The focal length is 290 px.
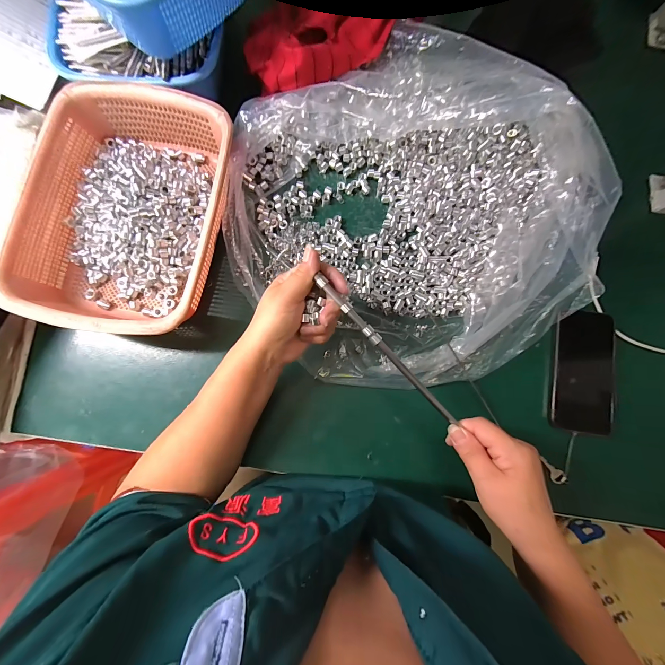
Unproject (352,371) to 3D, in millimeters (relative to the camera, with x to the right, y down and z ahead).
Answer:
(25, 49, 370)

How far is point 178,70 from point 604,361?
658 millimetres

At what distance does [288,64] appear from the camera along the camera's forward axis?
36.2cm

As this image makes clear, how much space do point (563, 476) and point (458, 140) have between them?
46.4 cm

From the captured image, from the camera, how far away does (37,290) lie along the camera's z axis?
34.4cm

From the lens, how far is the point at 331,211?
41.9 centimetres

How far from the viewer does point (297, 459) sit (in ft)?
1.189

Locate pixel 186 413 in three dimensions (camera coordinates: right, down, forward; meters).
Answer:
(-0.154, 0.086, 0.311)

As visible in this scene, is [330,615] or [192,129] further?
[192,129]

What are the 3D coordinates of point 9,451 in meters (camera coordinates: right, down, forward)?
(-0.863, 0.317, 0.786)

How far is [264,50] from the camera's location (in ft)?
1.233

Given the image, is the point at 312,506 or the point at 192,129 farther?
the point at 192,129

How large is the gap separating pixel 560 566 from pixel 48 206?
25.44 inches

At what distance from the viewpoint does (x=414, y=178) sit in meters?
0.419

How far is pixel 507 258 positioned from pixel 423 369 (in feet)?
0.610

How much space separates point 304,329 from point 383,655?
239 mm

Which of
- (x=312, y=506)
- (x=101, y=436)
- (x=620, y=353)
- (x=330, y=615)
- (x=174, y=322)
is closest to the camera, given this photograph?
(x=330, y=615)

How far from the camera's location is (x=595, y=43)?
1.333ft

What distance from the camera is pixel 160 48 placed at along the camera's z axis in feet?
1.109

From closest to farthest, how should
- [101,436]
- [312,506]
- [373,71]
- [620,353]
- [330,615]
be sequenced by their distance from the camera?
[330,615], [312,506], [101,436], [373,71], [620,353]

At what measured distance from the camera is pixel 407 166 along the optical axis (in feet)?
1.368

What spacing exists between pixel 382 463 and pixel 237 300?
284mm
